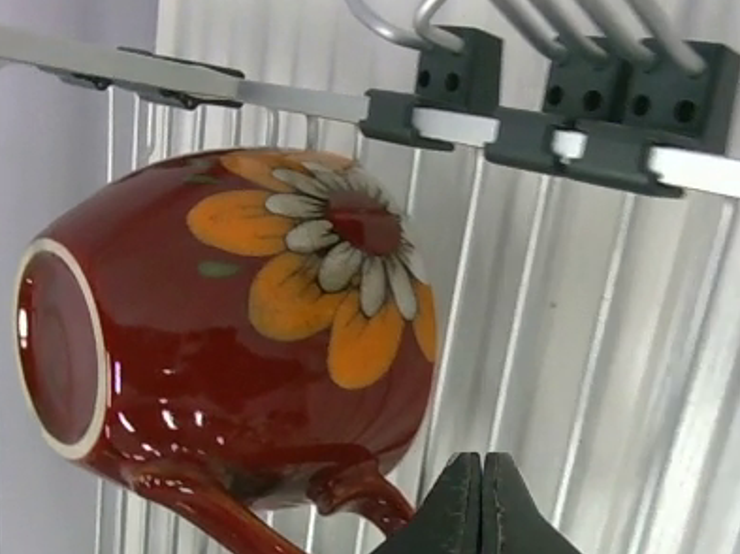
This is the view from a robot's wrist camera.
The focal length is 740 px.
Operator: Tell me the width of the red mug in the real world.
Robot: 0.112 m
